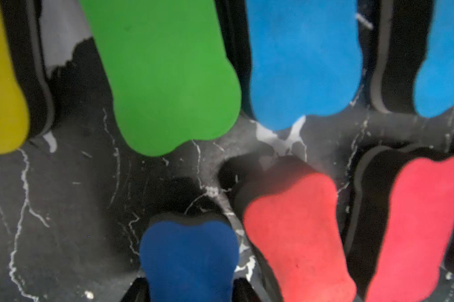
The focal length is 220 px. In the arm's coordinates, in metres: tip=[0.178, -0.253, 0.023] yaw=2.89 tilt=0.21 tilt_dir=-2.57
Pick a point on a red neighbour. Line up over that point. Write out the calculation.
Red neighbour: at (300, 245)
Where the gripper would land: (193, 289)
Gap right in the picture ~ 0.043 m
Gap up in the picture ~ 0.019 m
Picture right, in the arm's axes = (cos(yaw), sin(yaw)) = (cos(2.89), sin(2.89)) = (-0.969, 0.249)
Picture up, in the arm's axes = (-sin(yaw), cos(yaw)) = (-0.249, -0.969)
Move = gap right * picture right + gap up * picture up = 0.043 * (-0.969, 0.249) + 0.019 * (-0.249, -0.969) = (-0.046, -0.008) m
New position = tip + move = (0.178, -0.253) + (-0.046, -0.008) = (0.132, -0.261) m
Length of the move = sqrt((-0.046)**2 + (-0.008)**2) = 0.047 m
Already lined up (within 0.02 m)? 0.047 >= 0.02, so no
